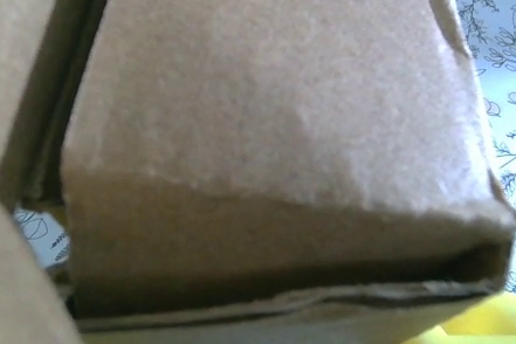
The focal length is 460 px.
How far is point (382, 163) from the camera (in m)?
0.051
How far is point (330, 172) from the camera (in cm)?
5.1
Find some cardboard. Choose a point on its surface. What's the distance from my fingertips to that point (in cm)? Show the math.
Where the fingertips would meet: at (254, 276), depth: about 9.4 cm
Cardboard: at (277, 135), depth: about 5.2 cm
Forward = object depth - fingertip depth = 5.2 - 9.4 = -4.2 cm
Right of the fingertips: about 0.2 cm
Down from the fingertips: about -3.1 cm
Distance = sqrt(forward^2 + right^2 + down^2) = sqrt((-4.2)^2 + 0.2^2 + (-3.1)^2) = 5.2 cm
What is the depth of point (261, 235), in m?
0.051
